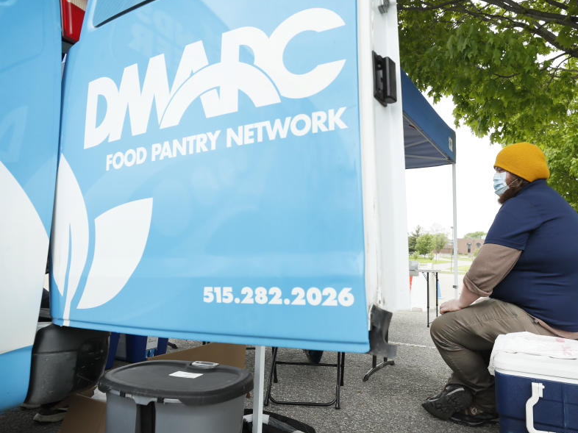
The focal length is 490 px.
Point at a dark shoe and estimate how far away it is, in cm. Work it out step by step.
Position in the image: (448, 401)
Endpoints: (425, 409), (471, 392)
Size in the image = sqrt((471 - 425)**2 + (409 - 392)**2) = 49 px
Actual size ~ 24.1 cm
Distance = focal length * actual size / size in the image = 490 * 24.1 / 49 = 241.0 cm
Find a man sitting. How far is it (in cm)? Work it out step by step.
Position in the image: (515, 284)
Endpoints: (459, 423), (543, 156)
Size in the image = sqrt((543 - 459)**2 + (423 - 156)**2) = 280 px
Actual size ~ 126.3 cm
Distance = focal length * actual size / size in the image = 490 * 126.3 / 280 = 221.0 cm
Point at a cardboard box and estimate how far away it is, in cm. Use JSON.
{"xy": [93, 410], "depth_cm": 167.4}
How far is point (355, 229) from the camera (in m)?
1.078
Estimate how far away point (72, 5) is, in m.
1.563
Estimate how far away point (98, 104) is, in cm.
141.5
